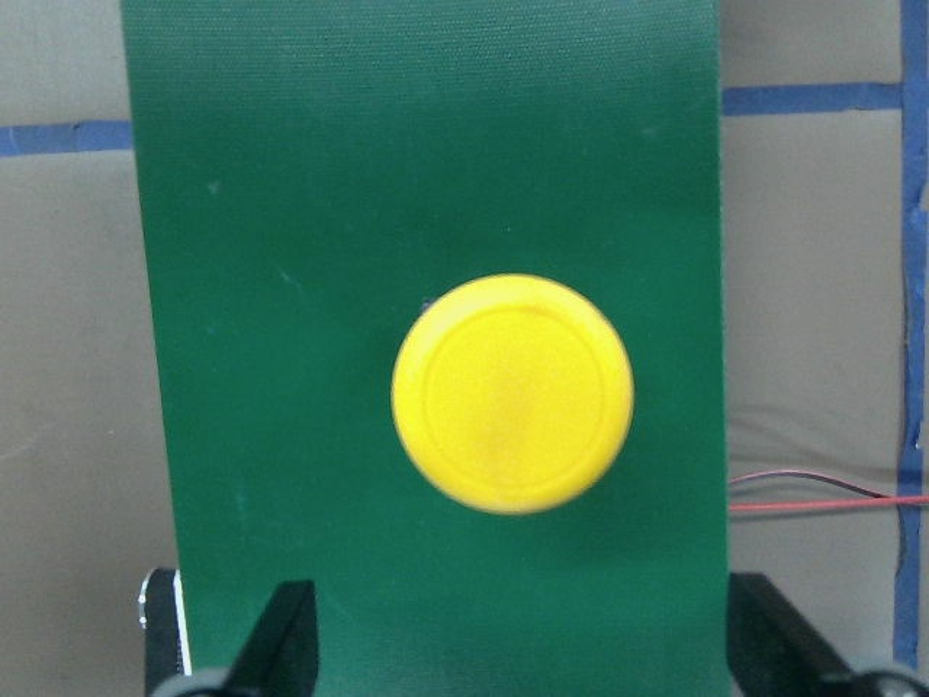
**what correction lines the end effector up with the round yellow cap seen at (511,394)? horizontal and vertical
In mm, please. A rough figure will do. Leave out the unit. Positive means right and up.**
-2, 50

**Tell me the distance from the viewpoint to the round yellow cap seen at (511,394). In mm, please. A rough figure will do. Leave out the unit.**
142

